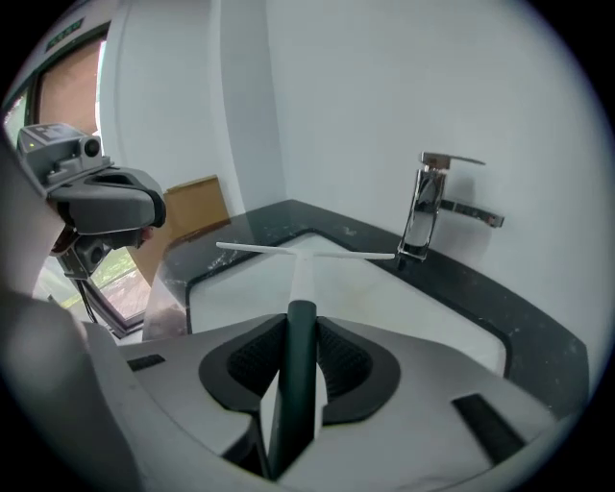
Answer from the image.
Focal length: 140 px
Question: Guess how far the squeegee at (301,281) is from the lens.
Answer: roughly 126 mm

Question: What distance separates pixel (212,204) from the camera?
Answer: roughly 720 mm

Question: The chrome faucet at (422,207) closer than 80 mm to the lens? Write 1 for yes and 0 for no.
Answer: 0

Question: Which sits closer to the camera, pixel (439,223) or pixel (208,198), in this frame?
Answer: pixel (439,223)

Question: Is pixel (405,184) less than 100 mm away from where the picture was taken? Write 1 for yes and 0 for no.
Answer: 0

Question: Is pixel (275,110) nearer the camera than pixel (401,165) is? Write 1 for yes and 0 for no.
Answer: 0

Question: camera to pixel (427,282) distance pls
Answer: roughly 180 mm

